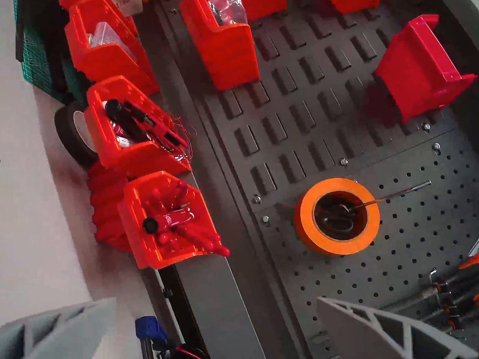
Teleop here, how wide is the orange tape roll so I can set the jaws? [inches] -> About 5.0 inches
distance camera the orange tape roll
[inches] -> About 16.7 inches
